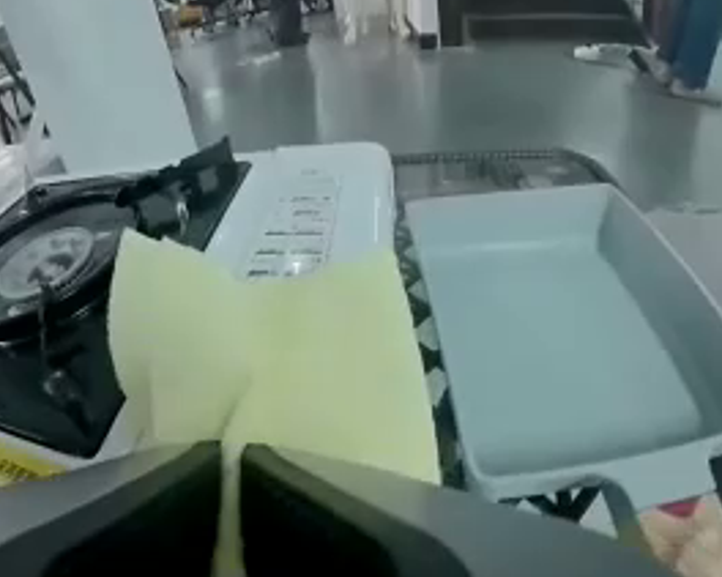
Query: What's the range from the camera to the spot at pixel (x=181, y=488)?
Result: about 8.3 centimetres
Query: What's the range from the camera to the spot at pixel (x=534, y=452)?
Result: about 20.6 centimetres
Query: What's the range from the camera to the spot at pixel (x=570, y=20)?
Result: about 236.8 centimetres
